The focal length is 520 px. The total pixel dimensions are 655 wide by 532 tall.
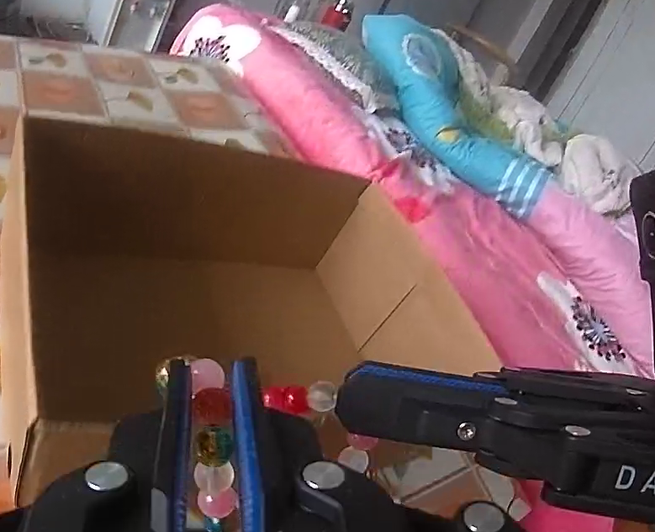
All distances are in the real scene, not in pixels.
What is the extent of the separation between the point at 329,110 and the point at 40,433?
67.3 cm

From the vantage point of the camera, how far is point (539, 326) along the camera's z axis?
587 mm

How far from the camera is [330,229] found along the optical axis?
46.7cm

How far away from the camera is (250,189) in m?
0.41

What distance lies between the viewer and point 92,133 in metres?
0.31

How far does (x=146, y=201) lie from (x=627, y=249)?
78.3 centimetres

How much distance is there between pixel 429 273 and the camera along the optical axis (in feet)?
1.29

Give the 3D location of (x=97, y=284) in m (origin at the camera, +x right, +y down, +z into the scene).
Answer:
(-0.164, 0.014, 0.345)

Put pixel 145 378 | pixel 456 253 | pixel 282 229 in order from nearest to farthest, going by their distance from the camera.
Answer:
pixel 145 378 → pixel 282 229 → pixel 456 253

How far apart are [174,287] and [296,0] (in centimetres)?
132.5

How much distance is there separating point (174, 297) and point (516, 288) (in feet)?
1.44

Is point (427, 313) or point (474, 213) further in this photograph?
point (474, 213)

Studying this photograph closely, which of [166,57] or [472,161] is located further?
[472,161]

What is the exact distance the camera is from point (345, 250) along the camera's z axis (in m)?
0.46

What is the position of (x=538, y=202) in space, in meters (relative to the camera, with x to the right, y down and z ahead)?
(0.360, -0.101, 0.817)

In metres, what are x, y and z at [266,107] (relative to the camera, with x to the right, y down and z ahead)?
(-0.089, -0.247, 0.782)

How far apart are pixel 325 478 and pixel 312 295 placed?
389 millimetres

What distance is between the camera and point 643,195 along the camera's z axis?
0.14m

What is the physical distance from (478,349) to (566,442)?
0.24 m

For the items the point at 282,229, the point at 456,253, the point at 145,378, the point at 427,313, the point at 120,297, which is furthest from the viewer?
the point at 456,253

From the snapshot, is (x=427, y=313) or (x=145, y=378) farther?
(x=427, y=313)

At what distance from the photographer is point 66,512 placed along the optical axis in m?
0.06

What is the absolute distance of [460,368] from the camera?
366mm
